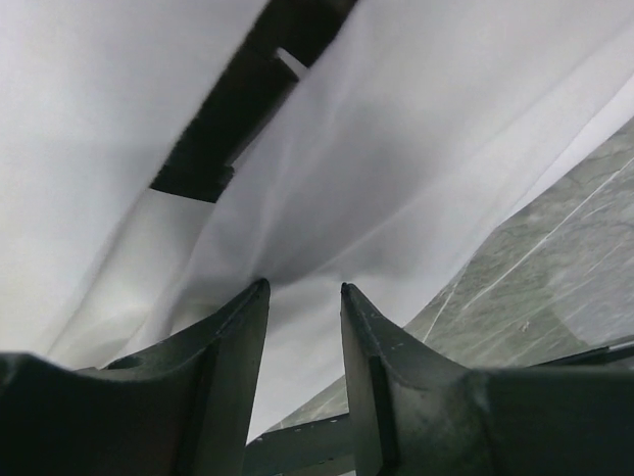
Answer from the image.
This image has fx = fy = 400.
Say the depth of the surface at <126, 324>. 13.9 cm.
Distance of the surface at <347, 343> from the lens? 11.2 cm.
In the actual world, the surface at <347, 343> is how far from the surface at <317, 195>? 4.6 cm.
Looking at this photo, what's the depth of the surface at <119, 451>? 5.1 cm.
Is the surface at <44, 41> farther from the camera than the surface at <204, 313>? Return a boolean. False
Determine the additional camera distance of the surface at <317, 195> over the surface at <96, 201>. 2.2 cm.
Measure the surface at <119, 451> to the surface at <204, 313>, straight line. 9.1 cm.
